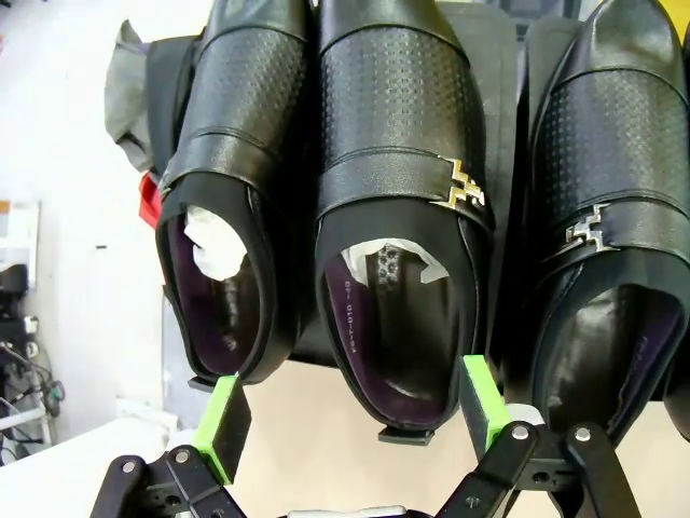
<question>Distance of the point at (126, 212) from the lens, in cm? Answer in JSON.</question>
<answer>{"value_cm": 158.7}</answer>
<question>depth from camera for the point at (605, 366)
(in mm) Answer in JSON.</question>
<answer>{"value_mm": 184}</answer>
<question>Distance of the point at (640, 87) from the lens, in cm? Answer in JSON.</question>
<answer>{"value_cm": 14.3}</answer>
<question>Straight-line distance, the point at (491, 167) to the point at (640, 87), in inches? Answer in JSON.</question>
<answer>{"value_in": 4.1}</answer>
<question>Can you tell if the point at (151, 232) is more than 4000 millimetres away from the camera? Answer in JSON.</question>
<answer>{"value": false}</answer>
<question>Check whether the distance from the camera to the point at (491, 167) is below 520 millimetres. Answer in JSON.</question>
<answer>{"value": true}</answer>
